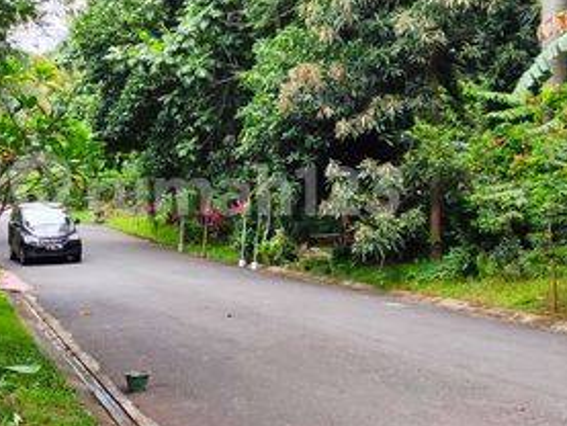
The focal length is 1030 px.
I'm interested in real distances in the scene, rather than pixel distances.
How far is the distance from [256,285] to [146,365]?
349 inches

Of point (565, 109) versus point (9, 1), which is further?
point (565, 109)

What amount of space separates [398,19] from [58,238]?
11.7 meters

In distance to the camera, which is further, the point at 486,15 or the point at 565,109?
the point at 486,15

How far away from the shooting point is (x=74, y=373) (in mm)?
10645

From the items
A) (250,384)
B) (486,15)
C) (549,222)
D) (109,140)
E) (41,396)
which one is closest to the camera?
(41,396)

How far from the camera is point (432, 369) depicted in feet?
35.8

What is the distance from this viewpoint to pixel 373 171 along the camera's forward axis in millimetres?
19549

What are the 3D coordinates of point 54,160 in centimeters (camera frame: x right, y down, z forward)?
(-215, -49, 953)

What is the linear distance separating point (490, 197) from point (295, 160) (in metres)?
6.16

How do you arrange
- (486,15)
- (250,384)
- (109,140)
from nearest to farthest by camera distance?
1. (250,384)
2. (486,15)
3. (109,140)

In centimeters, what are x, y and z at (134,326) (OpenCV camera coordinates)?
(-209, 158, 1429)

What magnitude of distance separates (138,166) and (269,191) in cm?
1154

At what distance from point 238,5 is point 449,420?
18.3 metres

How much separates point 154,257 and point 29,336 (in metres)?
16.5

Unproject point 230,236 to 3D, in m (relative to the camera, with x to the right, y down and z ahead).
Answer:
(-1.59, 0.69, 30.35)

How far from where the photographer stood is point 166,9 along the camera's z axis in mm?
27491

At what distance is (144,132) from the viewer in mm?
29514

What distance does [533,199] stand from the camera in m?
15.0

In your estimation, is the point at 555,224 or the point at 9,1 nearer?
the point at 9,1

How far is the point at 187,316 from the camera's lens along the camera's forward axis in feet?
49.8

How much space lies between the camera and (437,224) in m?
19.8

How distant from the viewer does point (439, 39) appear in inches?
730
